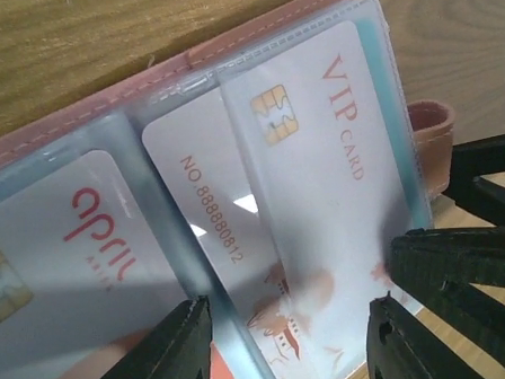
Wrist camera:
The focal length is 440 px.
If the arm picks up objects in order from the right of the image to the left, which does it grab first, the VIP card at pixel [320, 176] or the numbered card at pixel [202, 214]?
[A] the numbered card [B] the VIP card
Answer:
B
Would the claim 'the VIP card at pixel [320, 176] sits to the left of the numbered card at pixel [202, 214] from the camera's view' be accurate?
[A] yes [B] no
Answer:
B
